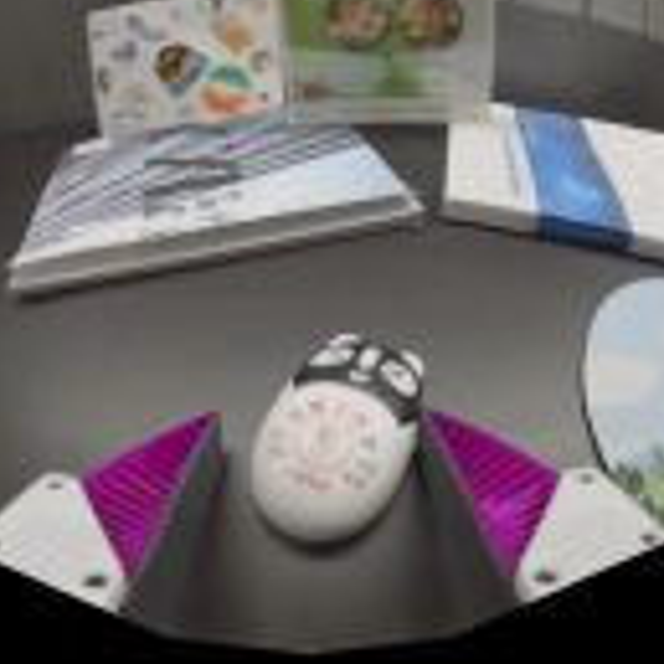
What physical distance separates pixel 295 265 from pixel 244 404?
0.110m

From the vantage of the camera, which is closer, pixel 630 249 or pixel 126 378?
pixel 126 378

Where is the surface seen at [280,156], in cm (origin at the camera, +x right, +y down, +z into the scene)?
(-4.4, -15.0, 36.7)

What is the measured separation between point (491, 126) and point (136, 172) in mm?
344

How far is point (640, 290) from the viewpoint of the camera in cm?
26.9

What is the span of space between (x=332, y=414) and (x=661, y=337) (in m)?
0.234

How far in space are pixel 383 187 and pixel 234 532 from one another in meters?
0.262

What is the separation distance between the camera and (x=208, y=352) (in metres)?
0.243

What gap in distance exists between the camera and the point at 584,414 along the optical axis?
21.1cm

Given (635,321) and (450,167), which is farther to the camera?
(450,167)

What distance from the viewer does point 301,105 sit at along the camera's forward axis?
1.347 feet

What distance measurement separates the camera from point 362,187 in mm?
331

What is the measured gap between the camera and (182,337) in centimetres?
25.0

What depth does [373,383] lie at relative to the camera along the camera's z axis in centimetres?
16.7

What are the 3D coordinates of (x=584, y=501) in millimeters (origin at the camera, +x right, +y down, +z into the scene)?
(61, 45, 92)

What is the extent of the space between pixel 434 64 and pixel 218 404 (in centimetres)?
36.6

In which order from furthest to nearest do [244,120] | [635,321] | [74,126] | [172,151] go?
[74,126], [244,120], [172,151], [635,321]

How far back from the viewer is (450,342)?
0.250 metres

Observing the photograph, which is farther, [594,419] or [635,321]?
[635,321]

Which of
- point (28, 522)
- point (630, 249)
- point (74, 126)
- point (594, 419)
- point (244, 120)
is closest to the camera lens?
point (28, 522)

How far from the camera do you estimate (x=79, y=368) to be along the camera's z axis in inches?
9.06

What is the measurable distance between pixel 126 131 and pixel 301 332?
339 millimetres

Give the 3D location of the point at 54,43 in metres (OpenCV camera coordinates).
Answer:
(-0.348, -0.340, 0.391)
